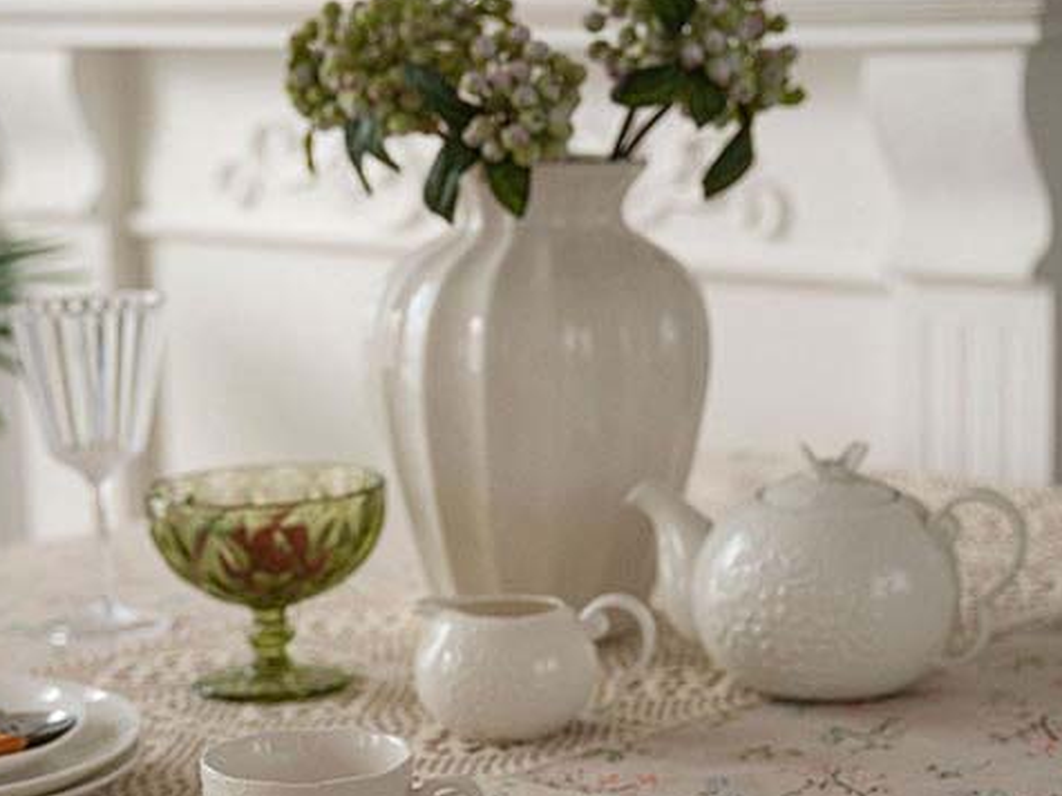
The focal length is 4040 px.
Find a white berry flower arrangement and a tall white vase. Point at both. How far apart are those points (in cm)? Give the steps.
White berry flower arrangement: at (528, 81), depth ≈ 229.6 cm
Tall white vase: at (539, 387), depth ≈ 236.4 cm
Gap across the image ≈ 16.6 cm
Depth gap = 236.4 − 229.6 = 6.8 cm
Straight-line distance = √(gap across the image² + depth gap²) = √(16.6² + 6.8²) = 17.9 cm
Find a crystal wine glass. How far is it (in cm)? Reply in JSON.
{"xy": [97, 417], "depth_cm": 246.5}
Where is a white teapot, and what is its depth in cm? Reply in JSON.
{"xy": [826, 582], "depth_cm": 221.3}
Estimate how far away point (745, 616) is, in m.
2.239
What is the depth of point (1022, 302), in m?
2.945
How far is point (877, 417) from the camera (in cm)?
313.1
